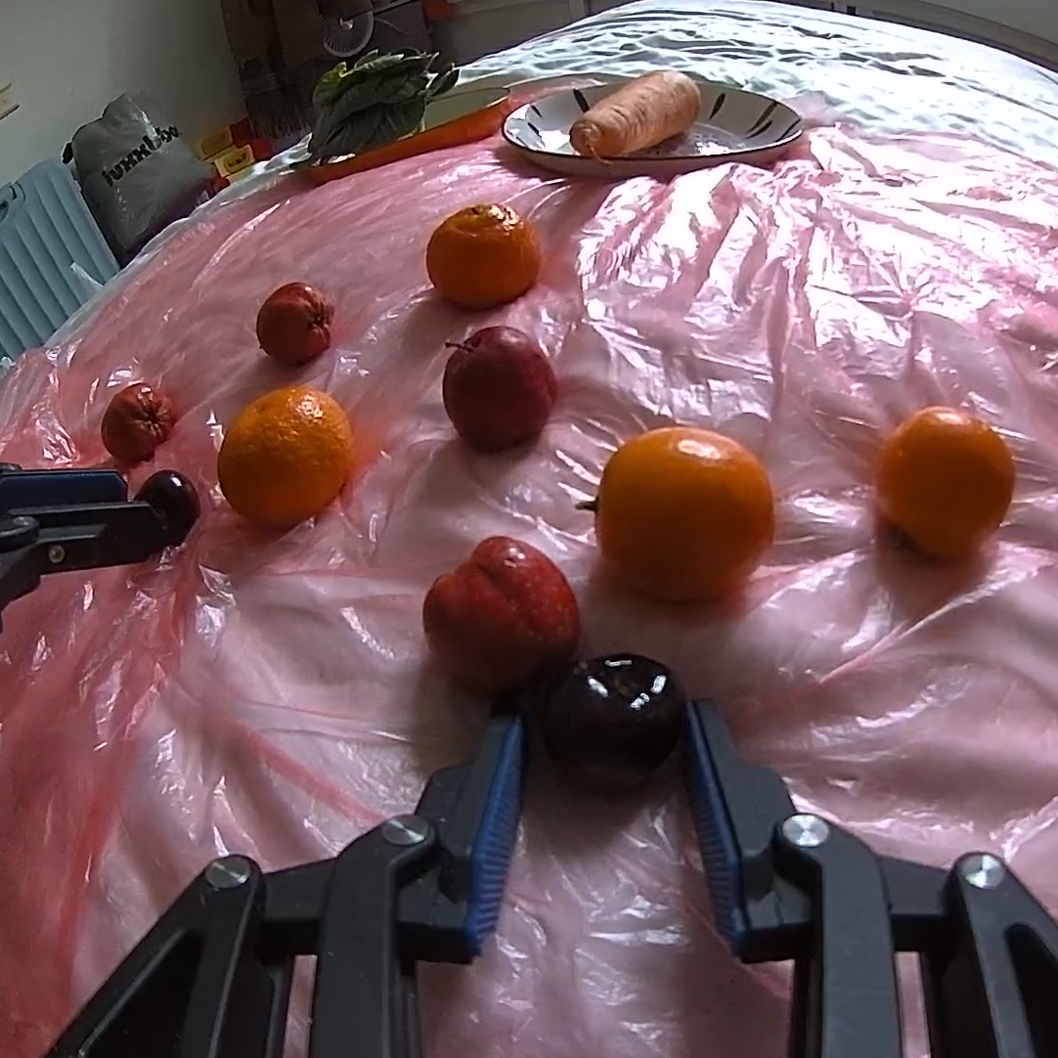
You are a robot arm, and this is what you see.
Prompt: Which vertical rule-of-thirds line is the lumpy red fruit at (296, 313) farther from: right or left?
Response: right

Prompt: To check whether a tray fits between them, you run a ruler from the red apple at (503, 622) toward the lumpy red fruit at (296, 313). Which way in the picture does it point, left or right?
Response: left

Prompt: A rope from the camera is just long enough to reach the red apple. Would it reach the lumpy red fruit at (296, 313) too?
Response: no

